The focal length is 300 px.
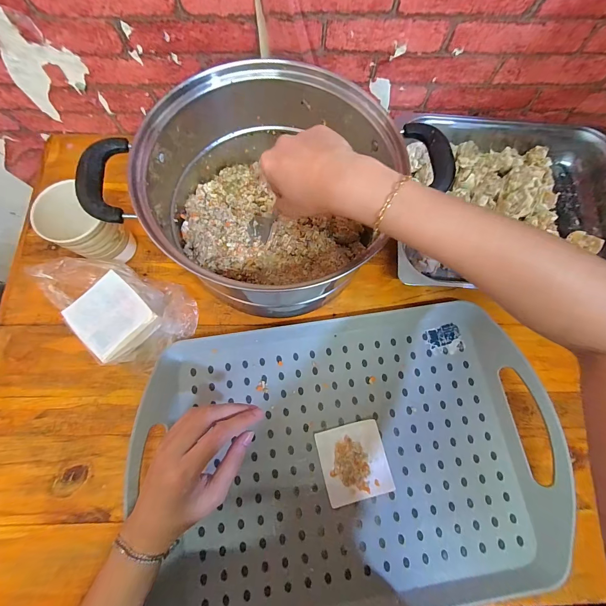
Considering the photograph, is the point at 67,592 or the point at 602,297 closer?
the point at 602,297

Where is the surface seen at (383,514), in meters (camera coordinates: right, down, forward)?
(0.087, 0.230, 0.327)

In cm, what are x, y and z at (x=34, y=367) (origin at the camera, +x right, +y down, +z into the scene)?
(-32.4, 7.8, 36.3)

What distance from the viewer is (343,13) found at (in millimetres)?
322

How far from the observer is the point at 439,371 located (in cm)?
37.2

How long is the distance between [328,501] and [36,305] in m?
0.430

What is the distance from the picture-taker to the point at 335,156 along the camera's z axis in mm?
230

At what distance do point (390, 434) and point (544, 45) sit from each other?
0.493 meters

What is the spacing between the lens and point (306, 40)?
34.5 centimetres

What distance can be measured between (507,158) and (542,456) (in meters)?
0.400

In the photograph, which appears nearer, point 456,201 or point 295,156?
point 456,201

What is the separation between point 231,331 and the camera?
1.258 feet

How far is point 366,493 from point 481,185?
1.405 feet

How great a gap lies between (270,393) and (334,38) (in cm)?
41.8

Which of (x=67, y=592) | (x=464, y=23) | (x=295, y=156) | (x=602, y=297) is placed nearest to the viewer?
(x=602, y=297)

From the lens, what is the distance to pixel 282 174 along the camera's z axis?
0.254m

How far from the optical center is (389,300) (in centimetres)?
39.9

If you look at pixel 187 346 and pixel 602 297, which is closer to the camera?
pixel 602 297

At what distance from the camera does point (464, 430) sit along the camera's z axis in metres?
0.353

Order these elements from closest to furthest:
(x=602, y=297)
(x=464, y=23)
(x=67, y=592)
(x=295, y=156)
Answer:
1. (x=602, y=297)
2. (x=295, y=156)
3. (x=67, y=592)
4. (x=464, y=23)

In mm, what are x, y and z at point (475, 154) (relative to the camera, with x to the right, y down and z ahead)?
(249, -215, 434)

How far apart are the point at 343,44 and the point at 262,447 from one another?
1.563ft

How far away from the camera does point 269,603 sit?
300mm
